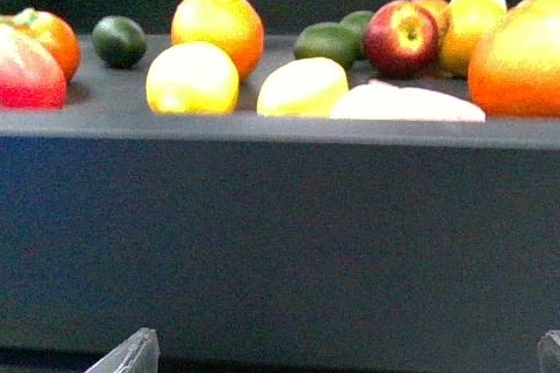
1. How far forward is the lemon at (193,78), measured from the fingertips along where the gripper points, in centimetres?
30.5 centimetres.
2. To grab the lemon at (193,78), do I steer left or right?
Left.
